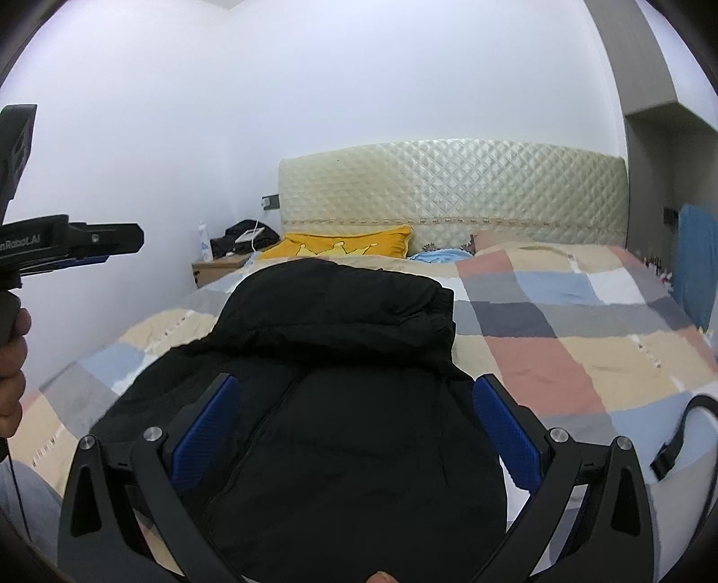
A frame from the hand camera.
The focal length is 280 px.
Input: How far into the scene is pixel (257, 134), counting from the camera? Round it.
Output: I'd say 1.4 meters.
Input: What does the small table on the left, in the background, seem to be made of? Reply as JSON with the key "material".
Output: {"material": "wood"}
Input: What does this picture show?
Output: It shows a bedroom seen from a gripper with blue pads, with a black padded garment laid on a checked bedspread and a cream quilted headboard behind it.
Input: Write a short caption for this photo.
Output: A black jacket lies spread out on a patchwork-patterned bed in front of a gripper.
Input: How far off is the jacket near (341, 359) from whoever took this picture? Round it.
Output: It's 0.4 meters away.
Input: Checking: how far is pixel (142, 185) from my camera right now? Round it.
Output: Roughly 1.0 meters from the viewpoint.
